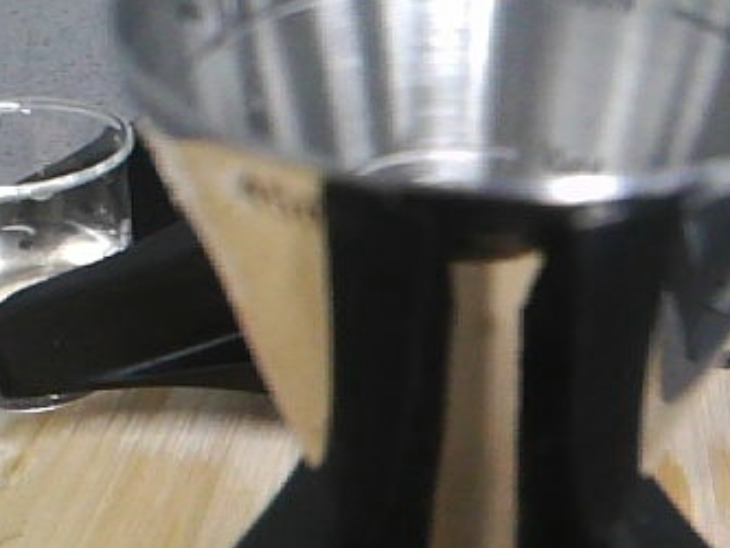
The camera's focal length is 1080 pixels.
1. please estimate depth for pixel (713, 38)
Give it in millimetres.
About 106 millimetres.
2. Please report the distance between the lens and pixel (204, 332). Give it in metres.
About 0.245 metres.
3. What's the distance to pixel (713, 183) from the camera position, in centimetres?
About 6.3 centimetres.
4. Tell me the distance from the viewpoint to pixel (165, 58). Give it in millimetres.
About 90 millimetres.
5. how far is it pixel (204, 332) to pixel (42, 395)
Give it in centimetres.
About 4.1 centimetres.
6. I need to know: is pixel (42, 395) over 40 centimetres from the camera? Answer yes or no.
No.
